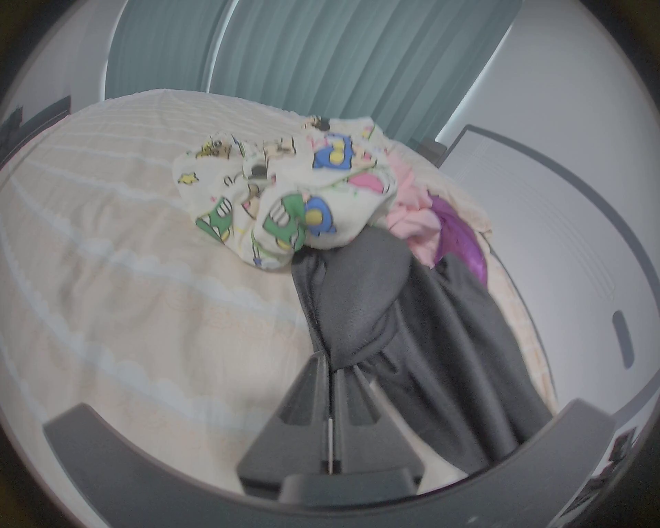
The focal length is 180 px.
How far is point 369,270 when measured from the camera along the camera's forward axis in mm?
117

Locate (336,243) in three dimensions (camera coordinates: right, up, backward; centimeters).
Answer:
(0.5, 1.5, -12.7)

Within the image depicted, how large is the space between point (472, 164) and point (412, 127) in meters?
0.696

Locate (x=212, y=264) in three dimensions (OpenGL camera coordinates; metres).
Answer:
(-0.092, -0.001, -0.126)

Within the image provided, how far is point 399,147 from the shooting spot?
716mm

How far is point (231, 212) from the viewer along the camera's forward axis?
137 mm

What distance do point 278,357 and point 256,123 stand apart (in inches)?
23.35

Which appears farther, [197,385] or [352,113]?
[352,113]

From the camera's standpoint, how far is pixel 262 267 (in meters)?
0.140

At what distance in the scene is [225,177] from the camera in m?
0.166

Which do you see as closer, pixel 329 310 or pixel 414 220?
pixel 329 310

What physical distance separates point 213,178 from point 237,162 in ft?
0.117

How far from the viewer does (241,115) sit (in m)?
0.439

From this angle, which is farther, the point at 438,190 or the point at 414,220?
the point at 438,190

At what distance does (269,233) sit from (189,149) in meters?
0.264

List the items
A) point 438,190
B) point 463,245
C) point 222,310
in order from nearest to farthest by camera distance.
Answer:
1. point 222,310
2. point 463,245
3. point 438,190

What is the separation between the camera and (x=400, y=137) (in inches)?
46.23

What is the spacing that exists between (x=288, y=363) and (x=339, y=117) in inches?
58.51

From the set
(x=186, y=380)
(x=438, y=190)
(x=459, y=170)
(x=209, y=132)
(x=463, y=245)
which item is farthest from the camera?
(x=459, y=170)

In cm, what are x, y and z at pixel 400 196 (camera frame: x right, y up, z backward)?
(8.3, 7.8, -19.1)

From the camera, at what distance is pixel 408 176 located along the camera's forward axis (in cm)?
19.4

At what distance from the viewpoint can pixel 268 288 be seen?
13.5cm

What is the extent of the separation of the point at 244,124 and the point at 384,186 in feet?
1.594
